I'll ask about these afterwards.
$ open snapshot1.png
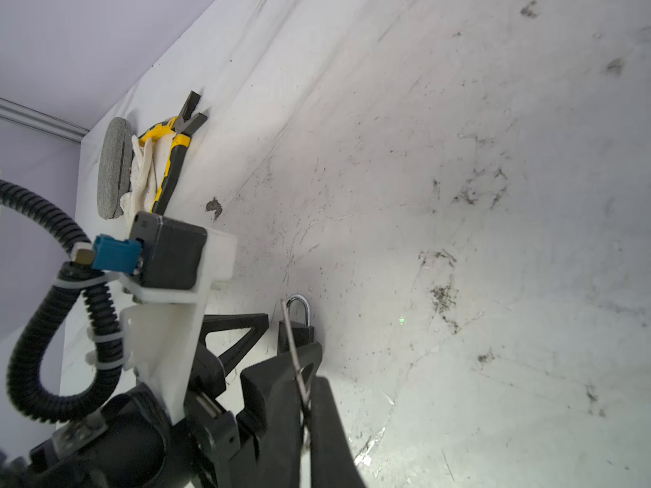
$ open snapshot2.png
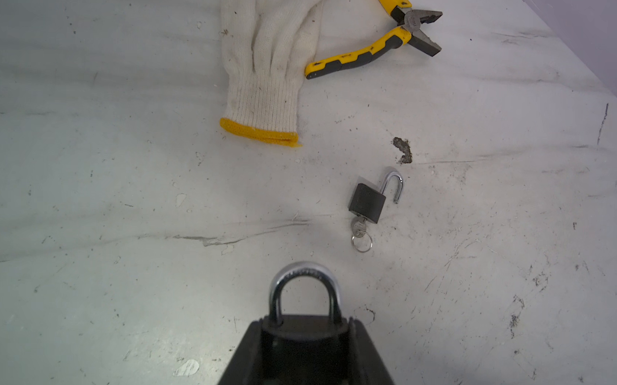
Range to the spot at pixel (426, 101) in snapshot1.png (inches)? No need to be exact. Roughly 8 in.
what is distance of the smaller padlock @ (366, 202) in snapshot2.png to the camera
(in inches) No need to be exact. Somewhere near 10 in.
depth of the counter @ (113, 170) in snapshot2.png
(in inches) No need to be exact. Maybe 8 in.
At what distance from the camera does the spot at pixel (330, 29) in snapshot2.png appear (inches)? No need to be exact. Somewhere near 10 in.
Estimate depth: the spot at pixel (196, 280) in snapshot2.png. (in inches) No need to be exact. Around 8 in.
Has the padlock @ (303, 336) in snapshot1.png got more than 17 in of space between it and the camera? no
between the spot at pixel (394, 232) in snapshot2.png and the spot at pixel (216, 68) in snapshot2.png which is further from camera The spot at pixel (394, 232) in snapshot2.png, by depth.
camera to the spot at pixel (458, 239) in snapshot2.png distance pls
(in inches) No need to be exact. It's roughly 11 in from the lens.
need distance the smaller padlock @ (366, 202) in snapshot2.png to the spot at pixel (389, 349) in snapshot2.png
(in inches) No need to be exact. They're about 6 in apart.
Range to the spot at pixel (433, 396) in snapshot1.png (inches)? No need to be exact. 7 in, roughly.
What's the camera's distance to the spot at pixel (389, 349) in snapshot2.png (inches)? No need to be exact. 10 in.
